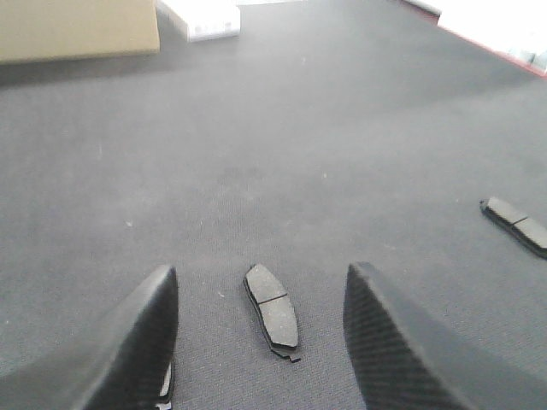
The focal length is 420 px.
From the surface at (444, 360) to the surface at (243, 134) it is 62.9 cm.
As far as I can tell, the surface at (243, 134) is 68.8 cm from the camera.
Between the surface at (463, 159) and the surface at (482, 271), the one more in the foreground is the surface at (482, 271).
Of the surface at (373, 73) and the surface at (444, 360), the shallower in depth is the surface at (444, 360).
The surface at (344, 149) has a depth from the camera of 66.3 cm.
distance from the surface at (373, 73) to the surface at (208, 272) is roughly 61.9 cm
